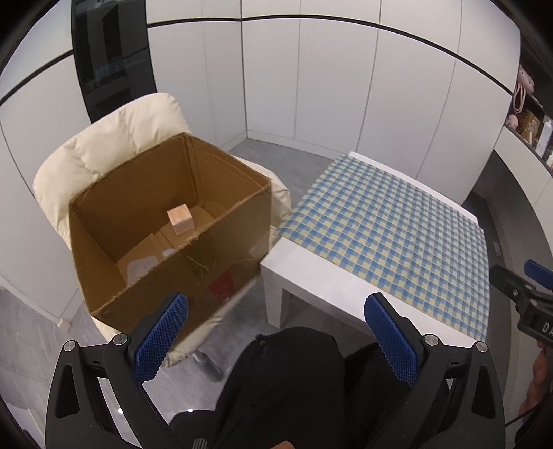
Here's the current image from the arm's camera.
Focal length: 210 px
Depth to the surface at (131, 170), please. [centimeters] 34.7 centimeters
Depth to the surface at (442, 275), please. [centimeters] 37.2 centimeters
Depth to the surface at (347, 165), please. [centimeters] 61.7 centimeters
